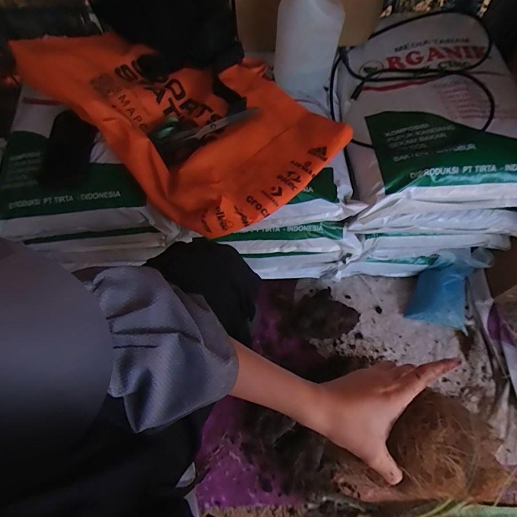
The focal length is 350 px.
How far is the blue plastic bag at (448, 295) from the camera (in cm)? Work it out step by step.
Endpoints: (463, 249), (434, 324)
True span ≈ 17.5 cm
Apparent span = √((463 − 434)² + (324 − 249)²) = 80 px
Depth = focal length × true span ÷ apparent span = 350 × 17.5 ÷ 80 = 76.6 cm
